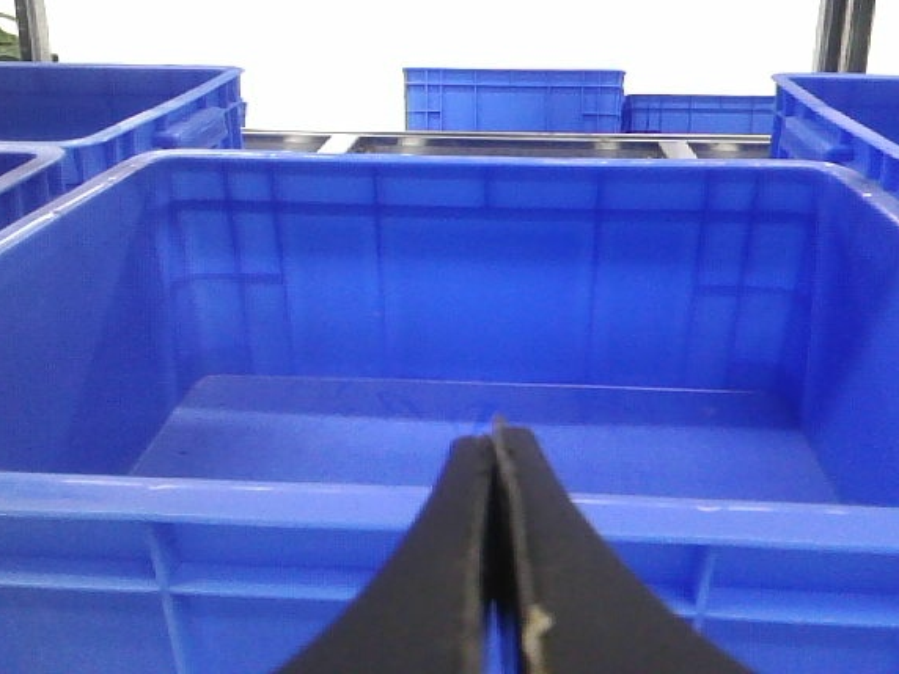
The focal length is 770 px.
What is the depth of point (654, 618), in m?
0.069
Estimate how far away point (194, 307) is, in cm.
51.2
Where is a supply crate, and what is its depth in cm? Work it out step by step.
Pixel: (447, 99)
Opposite edges: (405, 98), (621, 101)
Apparent size = √((621 − 405)² + (101 − 98)²) = 216 px
Physical size ≈ 41.8 cm
Distance from the camera = focal length × physical size / apparent size = 770 × 41.8 / 216 = 149.0 cm
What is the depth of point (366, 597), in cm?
7.4
